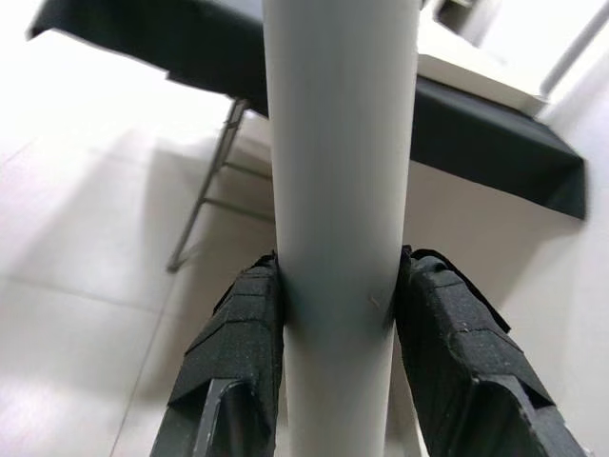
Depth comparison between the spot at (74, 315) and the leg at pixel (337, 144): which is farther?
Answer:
The spot at (74, 315) is the more distant one.
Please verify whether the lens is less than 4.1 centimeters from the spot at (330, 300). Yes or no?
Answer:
no
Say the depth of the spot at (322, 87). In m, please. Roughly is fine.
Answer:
Depth: 0.07 meters.
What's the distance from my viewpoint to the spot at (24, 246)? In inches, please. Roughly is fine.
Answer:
35 inches, roughly.
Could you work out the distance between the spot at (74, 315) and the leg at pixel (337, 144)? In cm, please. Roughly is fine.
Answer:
approx 94 centimeters
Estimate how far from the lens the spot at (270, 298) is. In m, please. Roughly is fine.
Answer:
I'd estimate 0.08 meters.
